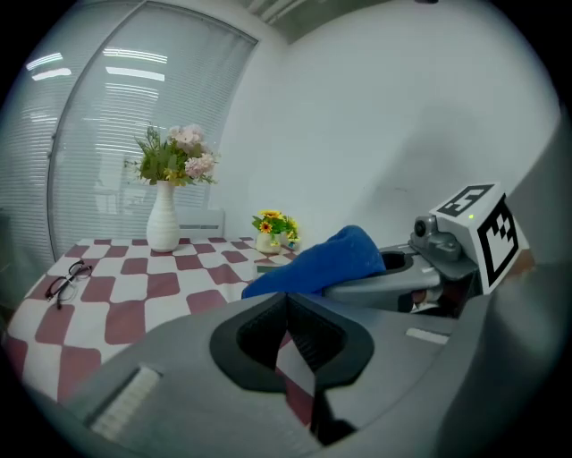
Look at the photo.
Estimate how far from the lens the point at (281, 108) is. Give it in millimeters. roughly 706mm
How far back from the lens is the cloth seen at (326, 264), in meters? roughly 0.10m
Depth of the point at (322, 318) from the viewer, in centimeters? roughly 7cm
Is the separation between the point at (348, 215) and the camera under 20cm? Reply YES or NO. NO
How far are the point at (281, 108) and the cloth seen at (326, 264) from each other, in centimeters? roughly 100cm
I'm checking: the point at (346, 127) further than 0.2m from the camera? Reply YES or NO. YES
